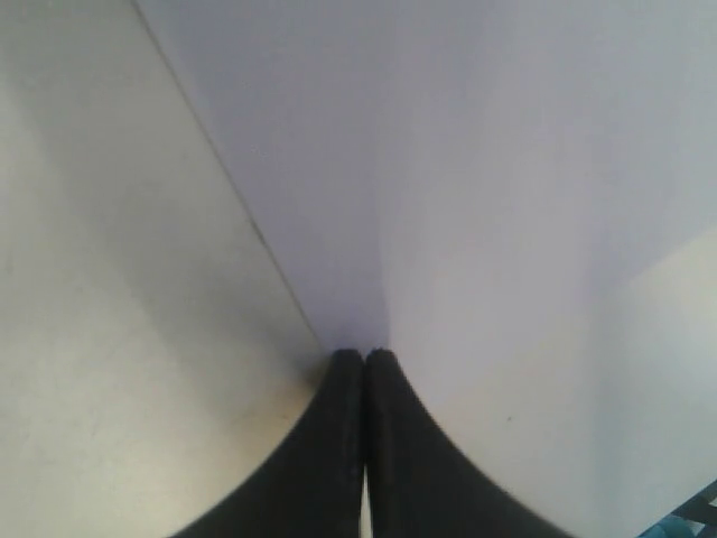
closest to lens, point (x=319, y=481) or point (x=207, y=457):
Point (x=319, y=481)
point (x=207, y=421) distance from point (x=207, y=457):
0.9 centimeters
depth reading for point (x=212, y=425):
11.3 centimeters
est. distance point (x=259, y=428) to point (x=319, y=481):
5.1 centimeters
